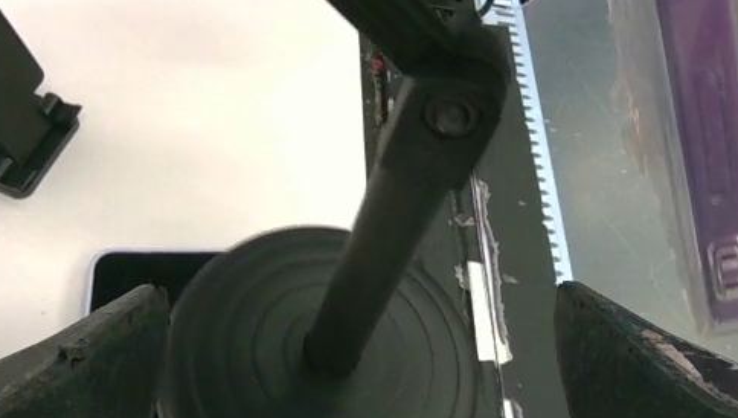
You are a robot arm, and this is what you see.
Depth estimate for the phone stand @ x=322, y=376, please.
20.7 cm
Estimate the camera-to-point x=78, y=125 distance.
44.0 cm
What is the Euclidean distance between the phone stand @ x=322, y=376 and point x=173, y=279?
22.3 cm
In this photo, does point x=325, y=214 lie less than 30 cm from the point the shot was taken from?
no
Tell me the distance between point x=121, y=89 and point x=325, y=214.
16.9 cm
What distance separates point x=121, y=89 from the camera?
46.3 cm
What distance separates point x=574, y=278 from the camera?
47.3 cm
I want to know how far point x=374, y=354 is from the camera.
21.7 cm
